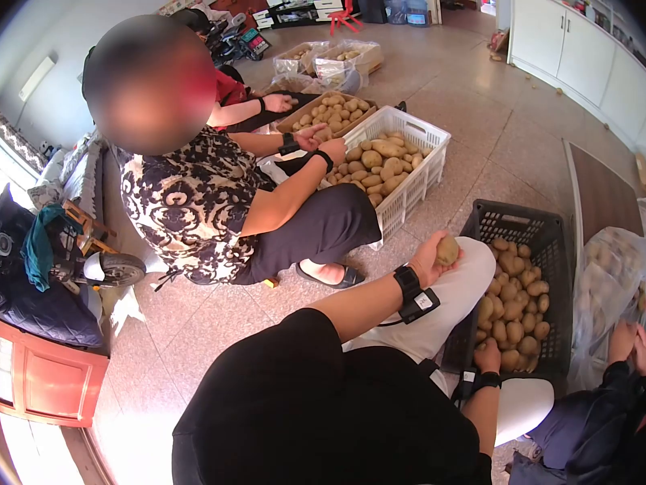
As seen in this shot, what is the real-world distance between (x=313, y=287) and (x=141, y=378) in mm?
1096

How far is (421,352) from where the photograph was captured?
423mm

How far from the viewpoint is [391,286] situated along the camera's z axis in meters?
0.394

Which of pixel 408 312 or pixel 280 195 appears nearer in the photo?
pixel 408 312

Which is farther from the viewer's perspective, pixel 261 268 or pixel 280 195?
pixel 261 268

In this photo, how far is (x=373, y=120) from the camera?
91.8 centimetres

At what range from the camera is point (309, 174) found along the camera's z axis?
592mm

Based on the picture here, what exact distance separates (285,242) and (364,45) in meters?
1.823

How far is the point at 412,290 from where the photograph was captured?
39.8 centimetres

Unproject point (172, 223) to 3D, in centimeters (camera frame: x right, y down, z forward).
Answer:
(-27.3, -3.7, 39.3)

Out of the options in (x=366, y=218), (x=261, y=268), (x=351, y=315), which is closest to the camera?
(x=351, y=315)

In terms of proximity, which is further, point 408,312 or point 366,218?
point 366,218

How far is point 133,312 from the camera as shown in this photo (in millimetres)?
1138

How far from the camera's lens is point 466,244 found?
46.1cm

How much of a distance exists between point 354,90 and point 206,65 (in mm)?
1045

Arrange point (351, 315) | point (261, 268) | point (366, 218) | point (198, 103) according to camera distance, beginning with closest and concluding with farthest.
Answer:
point (351, 315)
point (198, 103)
point (366, 218)
point (261, 268)

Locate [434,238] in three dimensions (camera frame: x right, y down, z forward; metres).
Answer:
(0.206, -0.009, 0.431)

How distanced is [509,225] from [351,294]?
659mm

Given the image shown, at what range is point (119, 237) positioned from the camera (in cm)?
160.4

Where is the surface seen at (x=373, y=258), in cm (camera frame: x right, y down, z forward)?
(19.2, 5.8, 92.7)

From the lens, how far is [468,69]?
1.508 metres

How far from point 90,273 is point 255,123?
3.764 feet

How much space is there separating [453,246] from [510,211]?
14.28 inches
